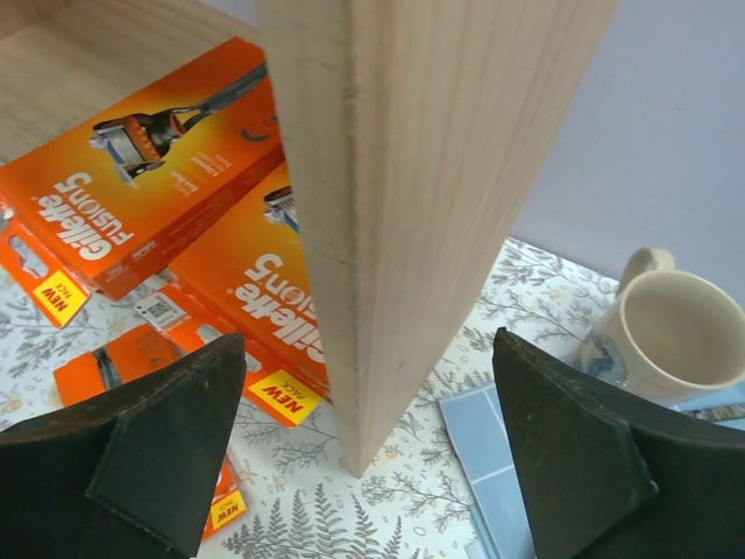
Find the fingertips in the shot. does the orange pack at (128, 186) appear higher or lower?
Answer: higher
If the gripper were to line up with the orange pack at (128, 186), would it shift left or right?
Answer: left
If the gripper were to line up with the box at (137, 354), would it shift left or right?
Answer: left
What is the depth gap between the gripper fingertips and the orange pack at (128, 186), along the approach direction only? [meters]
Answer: 0.116
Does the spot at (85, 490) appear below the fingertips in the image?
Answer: yes
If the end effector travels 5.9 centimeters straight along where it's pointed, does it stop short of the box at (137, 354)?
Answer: yes
